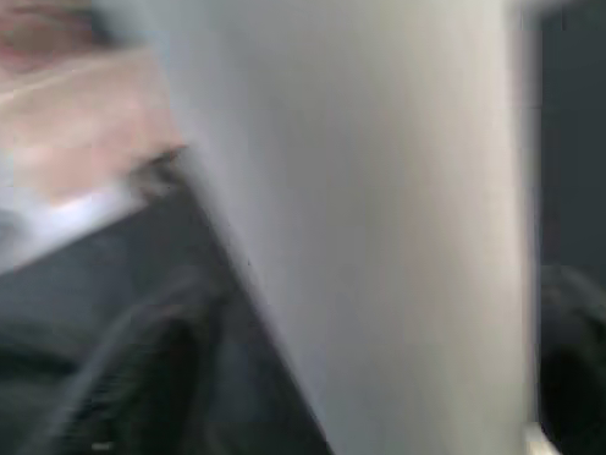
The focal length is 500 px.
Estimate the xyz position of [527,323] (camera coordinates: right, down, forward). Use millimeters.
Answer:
(32, 14, 68)

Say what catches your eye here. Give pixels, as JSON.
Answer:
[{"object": "tall white cylindrical leg", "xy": [363, 258]}]

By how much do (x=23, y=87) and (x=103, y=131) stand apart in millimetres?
143

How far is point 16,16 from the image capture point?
0.864 m

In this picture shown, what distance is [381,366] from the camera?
63 mm

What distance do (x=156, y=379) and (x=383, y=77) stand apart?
0.050m

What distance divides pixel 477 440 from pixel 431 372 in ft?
0.055

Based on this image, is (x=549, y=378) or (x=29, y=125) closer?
(x=549, y=378)

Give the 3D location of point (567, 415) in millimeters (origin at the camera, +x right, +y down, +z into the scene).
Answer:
(38, 27, 69)

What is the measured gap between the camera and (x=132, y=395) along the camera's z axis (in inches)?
2.57

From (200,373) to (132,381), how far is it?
0.67 inches

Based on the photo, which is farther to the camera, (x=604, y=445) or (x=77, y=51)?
(x=77, y=51)

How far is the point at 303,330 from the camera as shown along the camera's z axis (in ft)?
0.219

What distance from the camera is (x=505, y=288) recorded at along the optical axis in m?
0.063

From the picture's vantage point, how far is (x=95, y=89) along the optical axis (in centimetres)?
91.8

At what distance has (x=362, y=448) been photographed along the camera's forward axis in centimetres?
7.4

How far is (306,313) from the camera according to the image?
6.5 centimetres
